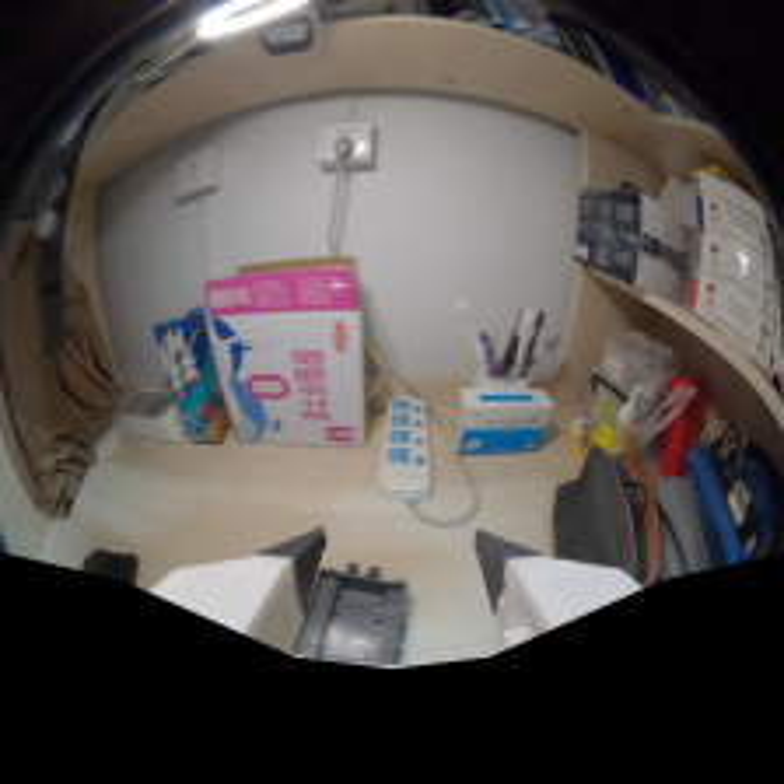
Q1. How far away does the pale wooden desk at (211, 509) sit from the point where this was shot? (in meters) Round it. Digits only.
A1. 0.36

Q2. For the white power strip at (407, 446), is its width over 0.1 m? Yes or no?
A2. No.

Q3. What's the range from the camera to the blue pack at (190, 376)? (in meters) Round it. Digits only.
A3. 0.40

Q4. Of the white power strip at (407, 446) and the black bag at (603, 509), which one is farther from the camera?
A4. white power strip

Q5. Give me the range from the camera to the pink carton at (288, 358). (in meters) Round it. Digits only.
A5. 0.40

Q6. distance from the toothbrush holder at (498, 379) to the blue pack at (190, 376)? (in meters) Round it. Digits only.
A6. 0.48

